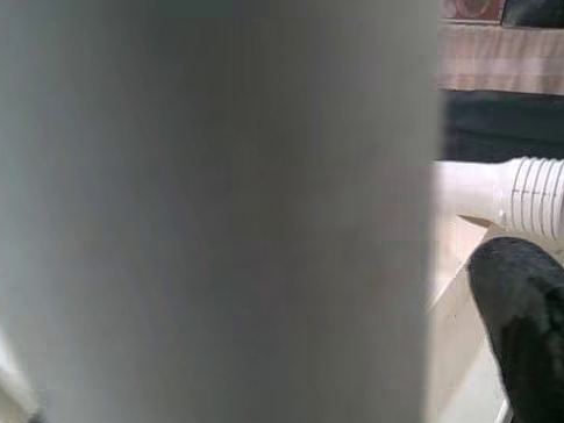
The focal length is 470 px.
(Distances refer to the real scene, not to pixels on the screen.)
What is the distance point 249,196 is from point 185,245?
0.012 meters

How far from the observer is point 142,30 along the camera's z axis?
2.63 inches

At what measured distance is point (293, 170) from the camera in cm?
6.9

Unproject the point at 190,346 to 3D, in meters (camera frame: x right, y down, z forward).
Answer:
(-0.013, 0.020, 0.069)

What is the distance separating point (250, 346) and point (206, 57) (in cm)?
4.1

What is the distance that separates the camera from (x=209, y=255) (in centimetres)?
6.8

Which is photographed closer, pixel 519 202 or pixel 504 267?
pixel 504 267

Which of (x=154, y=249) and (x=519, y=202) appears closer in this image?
(x=154, y=249)

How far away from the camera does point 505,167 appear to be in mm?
279

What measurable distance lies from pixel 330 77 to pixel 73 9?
0.126ft

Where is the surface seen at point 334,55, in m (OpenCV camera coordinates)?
(0.008, -0.024, 0.072)

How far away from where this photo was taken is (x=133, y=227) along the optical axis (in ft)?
0.230

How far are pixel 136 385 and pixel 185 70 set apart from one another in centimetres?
4.7

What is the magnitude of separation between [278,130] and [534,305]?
4.5 centimetres

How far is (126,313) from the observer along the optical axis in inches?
2.84

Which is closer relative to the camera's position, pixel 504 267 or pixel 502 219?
pixel 504 267

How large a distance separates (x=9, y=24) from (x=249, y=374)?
0.243 feet

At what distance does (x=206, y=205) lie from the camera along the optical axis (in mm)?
68

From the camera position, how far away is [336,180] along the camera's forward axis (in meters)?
0.071

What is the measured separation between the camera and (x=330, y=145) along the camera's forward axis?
0.231 feet

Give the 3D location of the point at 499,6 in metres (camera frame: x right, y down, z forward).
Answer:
(0.523, -0.494, 1.112)
